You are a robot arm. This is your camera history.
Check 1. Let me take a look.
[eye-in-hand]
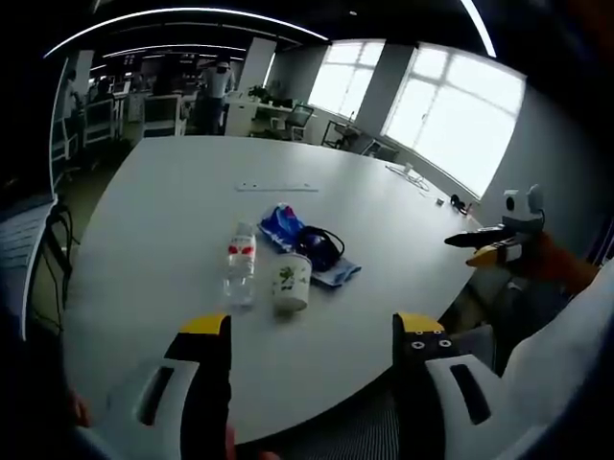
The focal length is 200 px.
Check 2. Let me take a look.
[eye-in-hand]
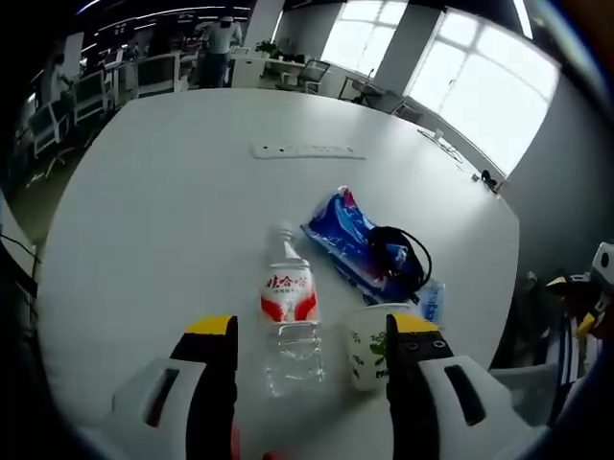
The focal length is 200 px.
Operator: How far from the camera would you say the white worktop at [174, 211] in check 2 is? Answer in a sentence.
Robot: The white worktop at [174, 211] in check 2 sits 9.0 inches from the camera.
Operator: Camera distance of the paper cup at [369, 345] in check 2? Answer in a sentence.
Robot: From the lens, the paper cup at [369, 345] in check 2 is about 5.8 inches away.
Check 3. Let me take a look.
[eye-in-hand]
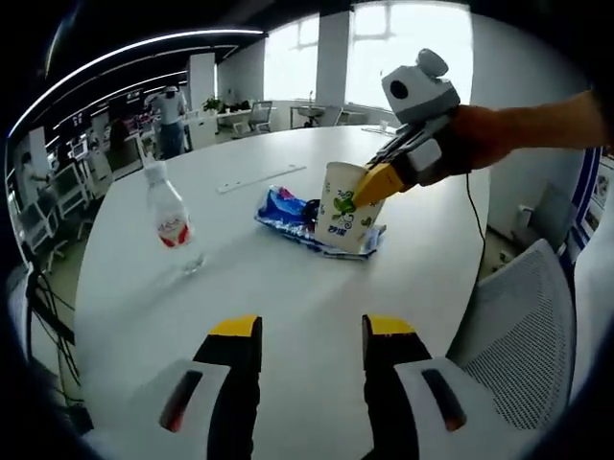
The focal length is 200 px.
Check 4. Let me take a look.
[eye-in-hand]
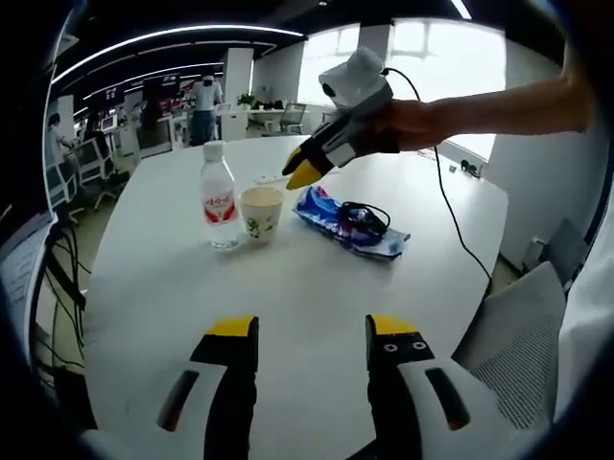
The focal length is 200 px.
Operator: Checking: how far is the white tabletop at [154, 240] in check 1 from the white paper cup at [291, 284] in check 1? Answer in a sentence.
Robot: The 3D distance between the white tabletop at [154, 240] in check 1 and the white paper cup at [291, 284] in check 1 comes to 11.8 inches.
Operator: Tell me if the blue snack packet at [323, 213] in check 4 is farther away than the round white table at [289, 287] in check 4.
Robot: Yes.
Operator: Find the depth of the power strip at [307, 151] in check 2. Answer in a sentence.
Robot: The estimated depth of the power strip at [307, 151] in check 2 from the camera is 16.7 inches.
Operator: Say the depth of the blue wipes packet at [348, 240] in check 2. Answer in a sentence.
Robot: Looking through the camera, the blue wipes packet at [348, 240] in check 2 is about 9.7 inches away.
